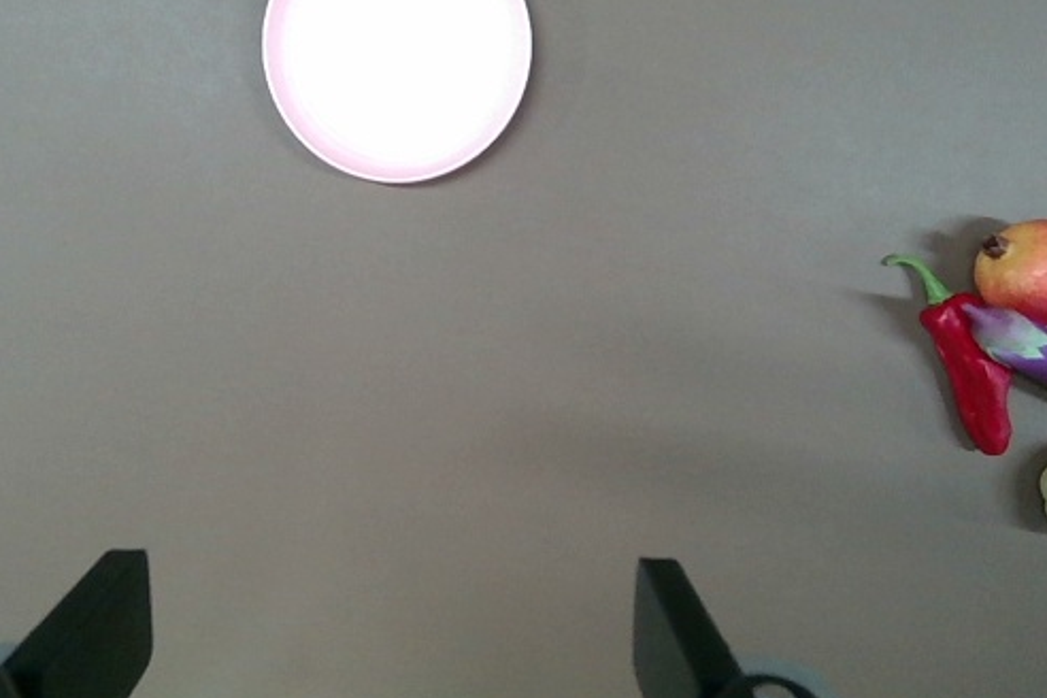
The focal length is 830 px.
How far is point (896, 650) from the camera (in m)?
0.687
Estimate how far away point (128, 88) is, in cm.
63.6
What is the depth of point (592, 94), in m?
0.629
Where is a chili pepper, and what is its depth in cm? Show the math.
Position in the image: (979, 381)
Edge pixels: (923, 261), (1009, 439)
Size in the image = √((1009 - 923)² + (439 - 261)²) = 198 px
Actual size ≈ 15.2 cm
Distance from the camera = focal length × actual size / size in the image = 830 × 15.2 / 198 = 63.7 cm
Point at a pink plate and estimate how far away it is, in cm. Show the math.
Position in the image: (399, 35)
Edge pixels: (262, 44), (530, 44)
Size in the image = 530 - 262 = 268 px
Actual size ≈ 19.8 cm
Distance from the camera = focal length × actual size / size in the image = 830 × 19.8 / 268 = 61.3 cm
